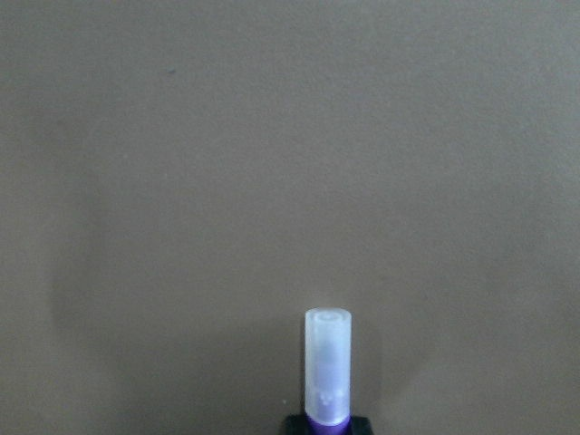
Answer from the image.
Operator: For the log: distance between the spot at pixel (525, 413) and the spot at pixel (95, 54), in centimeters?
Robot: 19.7 cm
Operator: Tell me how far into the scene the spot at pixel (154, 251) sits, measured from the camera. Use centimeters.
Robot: 14.6 cm
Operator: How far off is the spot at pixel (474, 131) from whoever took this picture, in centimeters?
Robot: 14.1 cm
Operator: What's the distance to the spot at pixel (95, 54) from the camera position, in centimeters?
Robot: 13.8 cm
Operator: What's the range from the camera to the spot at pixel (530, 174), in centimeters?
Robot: 14.2 cm
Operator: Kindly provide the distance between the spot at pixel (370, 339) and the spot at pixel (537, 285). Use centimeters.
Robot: 6.2 cm
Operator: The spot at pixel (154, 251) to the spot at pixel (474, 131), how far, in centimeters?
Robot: 11.7 cm
